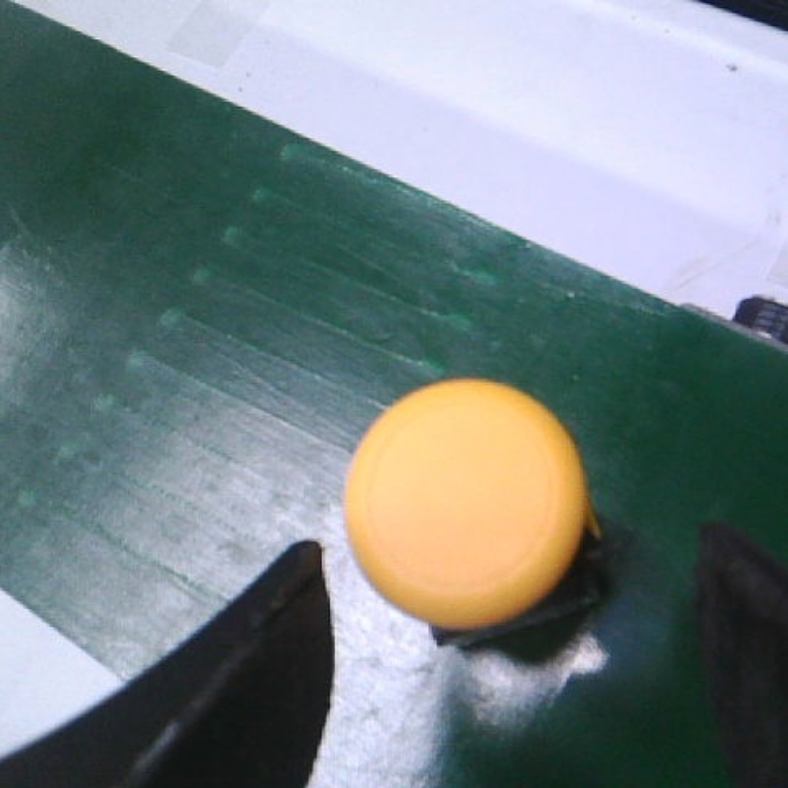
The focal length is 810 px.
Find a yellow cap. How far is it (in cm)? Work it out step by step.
Location: (467, 499)
Edge pixels: (378, 590), (552, 416)
Span in the image = sqrt((552 - 378)^2 + (590 - 416)^2) = 246 px
Physical span ≈ 3.7 cm
Depth = focal length * physical span / span in the image = 810 * 3.7 / 246 = 12.2 cm
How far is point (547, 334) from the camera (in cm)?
21.0
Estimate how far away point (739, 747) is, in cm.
10.1
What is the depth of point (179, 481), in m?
0.204
